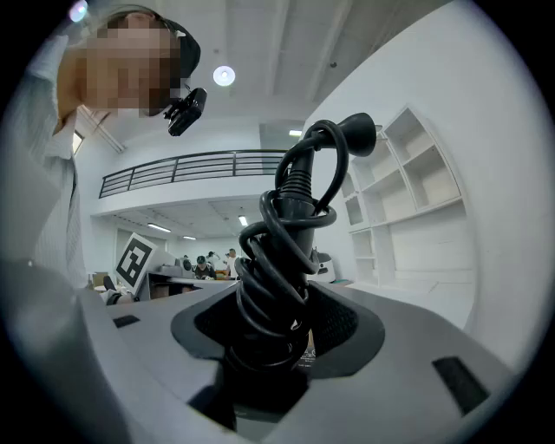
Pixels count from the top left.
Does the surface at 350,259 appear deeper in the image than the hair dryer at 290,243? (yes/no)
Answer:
Yes
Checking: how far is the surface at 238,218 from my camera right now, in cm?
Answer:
Approx. 371.4 cm
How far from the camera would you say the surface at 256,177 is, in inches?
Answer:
Approx. 99.3 in
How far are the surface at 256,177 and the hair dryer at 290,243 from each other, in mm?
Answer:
Approx. 2632 mm
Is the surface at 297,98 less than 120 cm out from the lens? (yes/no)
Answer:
No
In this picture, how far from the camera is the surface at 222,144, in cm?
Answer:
Approx. 287.5 cm
